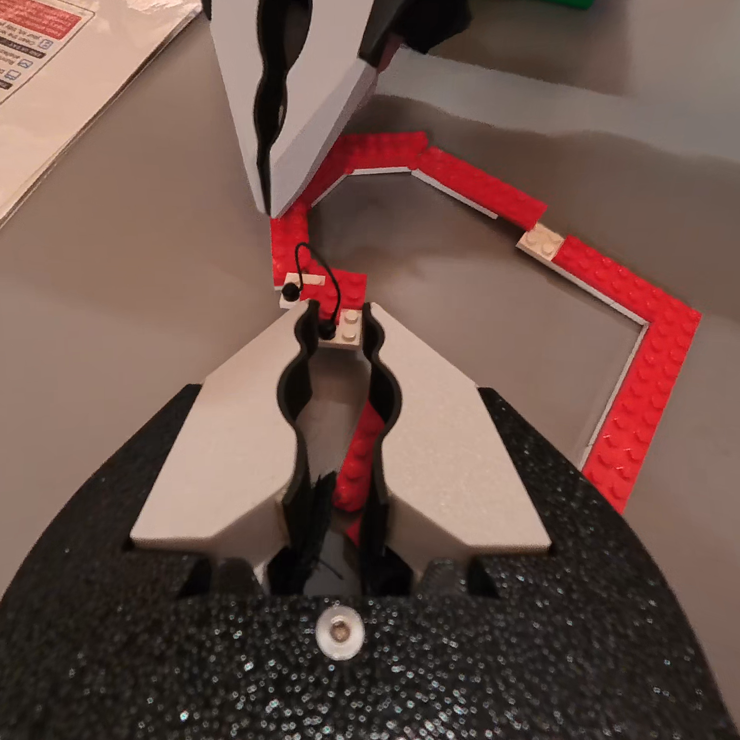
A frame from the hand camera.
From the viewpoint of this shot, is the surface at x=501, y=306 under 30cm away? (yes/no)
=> yes
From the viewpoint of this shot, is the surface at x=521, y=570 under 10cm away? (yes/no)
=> yes
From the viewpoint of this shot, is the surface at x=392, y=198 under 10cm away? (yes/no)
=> no
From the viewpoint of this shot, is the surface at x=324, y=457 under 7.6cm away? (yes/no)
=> no
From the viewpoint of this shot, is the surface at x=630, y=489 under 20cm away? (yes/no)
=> yes
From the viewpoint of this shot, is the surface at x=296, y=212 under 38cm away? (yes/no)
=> yes
